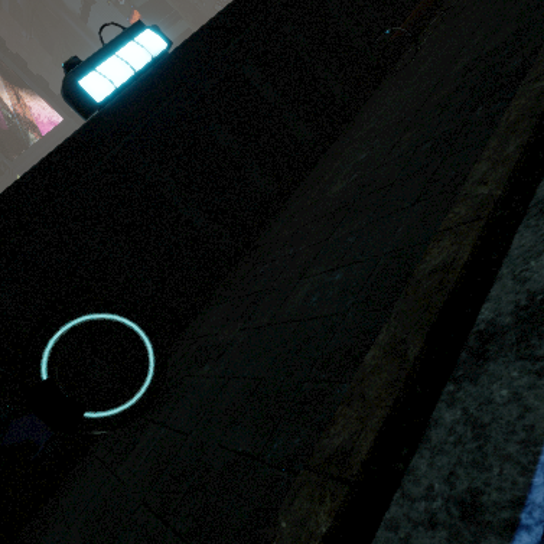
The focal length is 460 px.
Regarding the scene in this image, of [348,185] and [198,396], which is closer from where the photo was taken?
[198,396]

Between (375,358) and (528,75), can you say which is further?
(528,75)

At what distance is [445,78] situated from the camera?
4.27 metres

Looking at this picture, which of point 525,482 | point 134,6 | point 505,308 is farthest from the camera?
point 134,6

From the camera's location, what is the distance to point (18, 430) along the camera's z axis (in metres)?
3.26

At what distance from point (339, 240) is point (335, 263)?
312 mm

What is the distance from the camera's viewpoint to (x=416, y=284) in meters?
1.96

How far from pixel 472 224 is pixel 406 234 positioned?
50cm

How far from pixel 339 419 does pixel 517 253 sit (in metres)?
0.90

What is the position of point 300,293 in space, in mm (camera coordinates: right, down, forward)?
(194, 154, 2972)

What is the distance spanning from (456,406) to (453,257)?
75 cm

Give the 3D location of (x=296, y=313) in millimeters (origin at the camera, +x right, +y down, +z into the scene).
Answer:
(155, 266, 2775)

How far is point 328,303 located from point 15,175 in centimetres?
6093

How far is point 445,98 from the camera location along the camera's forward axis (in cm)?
380

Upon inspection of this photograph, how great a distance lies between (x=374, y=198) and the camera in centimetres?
328

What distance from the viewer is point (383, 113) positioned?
5178 millimetres

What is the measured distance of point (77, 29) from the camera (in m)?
76.1

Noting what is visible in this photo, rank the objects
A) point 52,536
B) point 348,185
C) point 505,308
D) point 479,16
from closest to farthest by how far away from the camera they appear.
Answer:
point 505,308 → point 52,536 → point 348,185 → point 479,16

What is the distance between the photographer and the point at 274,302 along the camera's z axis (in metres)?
3.23

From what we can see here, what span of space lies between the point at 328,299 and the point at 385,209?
2.53ft

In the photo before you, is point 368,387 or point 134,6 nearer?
point 368,387

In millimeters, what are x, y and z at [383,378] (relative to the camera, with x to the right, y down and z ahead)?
(408, 396, 1640)

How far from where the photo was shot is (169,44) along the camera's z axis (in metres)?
5.29
